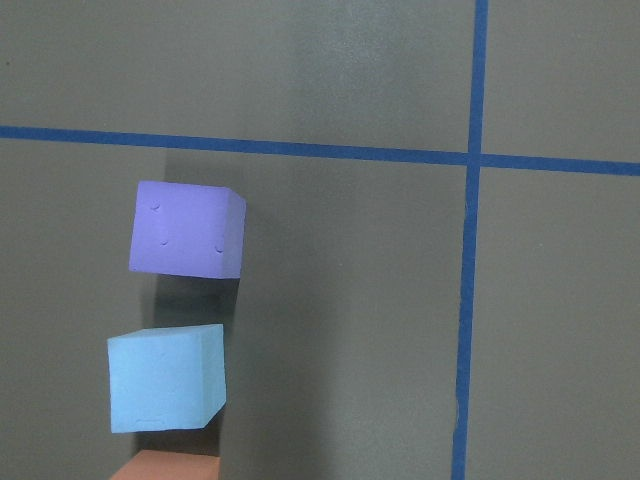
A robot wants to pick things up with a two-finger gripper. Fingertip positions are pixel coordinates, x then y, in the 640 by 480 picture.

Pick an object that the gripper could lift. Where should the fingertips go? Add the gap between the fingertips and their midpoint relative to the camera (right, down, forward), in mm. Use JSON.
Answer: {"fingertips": [[170, 314], [173, 432]], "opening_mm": 82, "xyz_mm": [-104, 95, 324]}

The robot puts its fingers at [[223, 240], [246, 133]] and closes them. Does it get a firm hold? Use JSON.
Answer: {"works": false, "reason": "finger_hits_object"}

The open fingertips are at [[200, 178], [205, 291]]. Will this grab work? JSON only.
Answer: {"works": true}

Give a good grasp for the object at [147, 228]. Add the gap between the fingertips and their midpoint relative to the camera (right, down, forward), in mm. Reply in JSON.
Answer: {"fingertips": [[191, 172], [202, 294]], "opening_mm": 88, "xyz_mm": [-89, -4, 331]}

